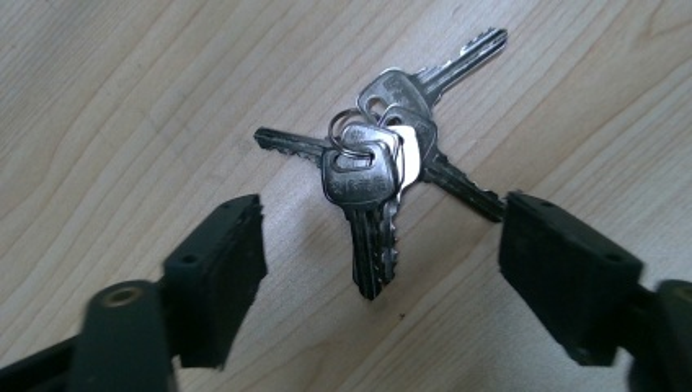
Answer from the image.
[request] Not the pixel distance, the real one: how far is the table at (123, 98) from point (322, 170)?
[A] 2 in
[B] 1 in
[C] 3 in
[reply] C
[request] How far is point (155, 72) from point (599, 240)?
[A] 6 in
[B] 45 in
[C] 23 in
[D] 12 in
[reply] A
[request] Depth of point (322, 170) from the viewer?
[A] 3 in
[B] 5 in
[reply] B
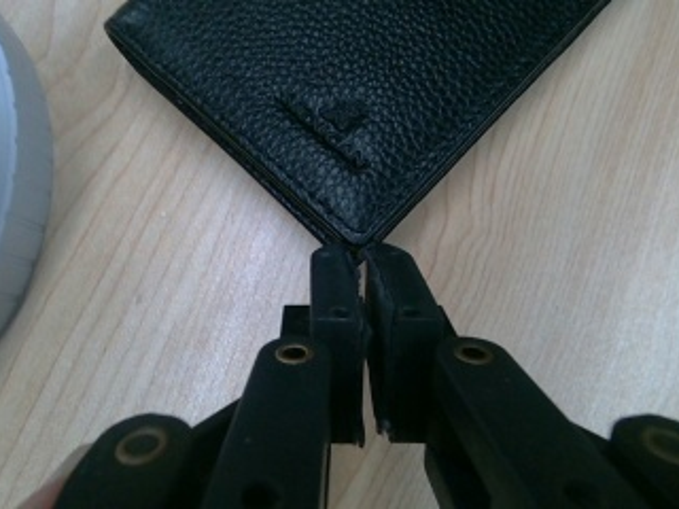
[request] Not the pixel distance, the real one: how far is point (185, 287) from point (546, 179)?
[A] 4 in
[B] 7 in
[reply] A
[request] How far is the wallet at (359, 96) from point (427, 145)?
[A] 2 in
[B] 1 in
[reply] B
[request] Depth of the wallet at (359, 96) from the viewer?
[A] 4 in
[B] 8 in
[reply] A
